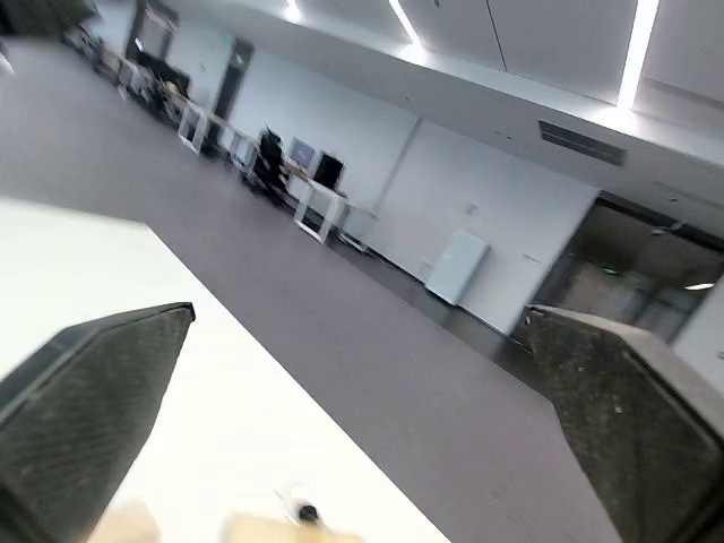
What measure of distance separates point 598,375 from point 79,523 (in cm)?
9.6

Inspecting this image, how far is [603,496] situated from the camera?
6.4cm

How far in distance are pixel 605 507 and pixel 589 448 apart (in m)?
0.010

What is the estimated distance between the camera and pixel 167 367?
0.086 meters

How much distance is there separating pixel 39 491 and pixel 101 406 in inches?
0.62

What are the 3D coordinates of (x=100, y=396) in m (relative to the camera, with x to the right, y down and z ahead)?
(-0.047, 0.019, 0.062)

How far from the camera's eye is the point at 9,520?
4.5cm

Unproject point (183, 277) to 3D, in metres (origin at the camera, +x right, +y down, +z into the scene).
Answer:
(-0.339, -0.027, 0.659)

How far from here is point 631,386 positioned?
0.194 feet

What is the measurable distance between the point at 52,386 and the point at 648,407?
9.4cm

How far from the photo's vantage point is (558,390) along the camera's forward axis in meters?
0.079

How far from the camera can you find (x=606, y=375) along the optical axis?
6.5cm

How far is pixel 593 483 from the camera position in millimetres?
68

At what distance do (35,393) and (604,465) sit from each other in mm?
96

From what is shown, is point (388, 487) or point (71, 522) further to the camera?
point (388, 487)

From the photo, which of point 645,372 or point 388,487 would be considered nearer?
point 645,372

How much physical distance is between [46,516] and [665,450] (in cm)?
9.4

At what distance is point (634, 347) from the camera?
0.198 feet

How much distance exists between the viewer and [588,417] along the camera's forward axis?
0.069 m

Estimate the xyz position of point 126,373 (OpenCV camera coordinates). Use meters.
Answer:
(-0.048, 0.017, 0.070)
